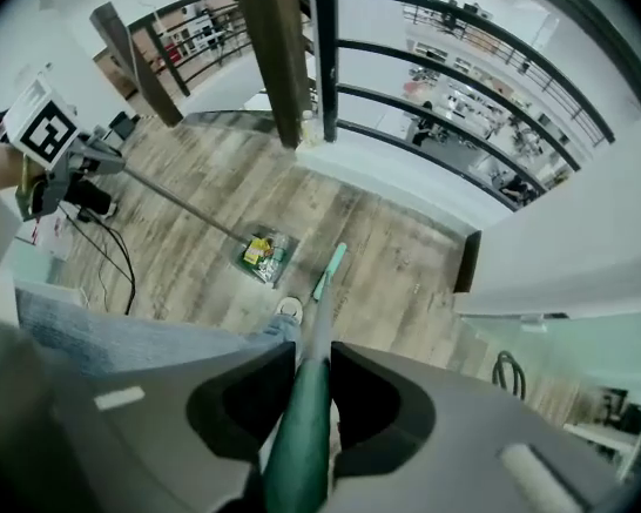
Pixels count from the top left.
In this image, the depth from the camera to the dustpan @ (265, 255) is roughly 76.8 cm.
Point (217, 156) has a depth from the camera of 98.6 cm.
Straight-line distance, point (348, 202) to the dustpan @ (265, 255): 46.5 cm.
